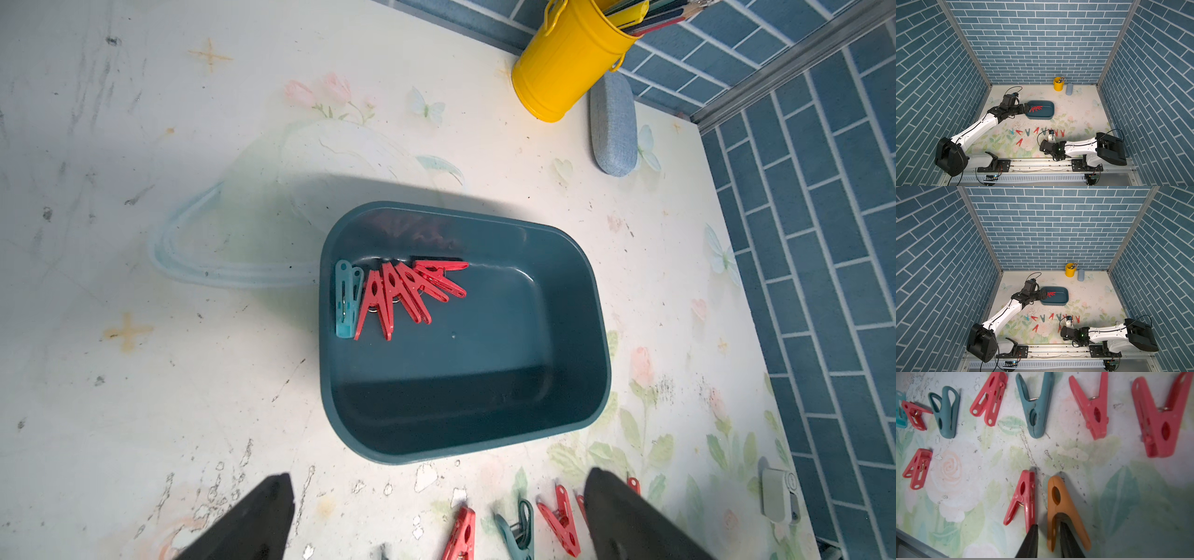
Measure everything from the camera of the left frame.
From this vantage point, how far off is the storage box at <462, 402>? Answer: That's 28.2 centimetres.
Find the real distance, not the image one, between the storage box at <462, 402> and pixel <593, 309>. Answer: About 14.9 centimetres.
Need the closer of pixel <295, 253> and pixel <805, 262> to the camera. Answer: Pixel <295, 253>.
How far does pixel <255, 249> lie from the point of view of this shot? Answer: Estimated at 24.3 centimetres.
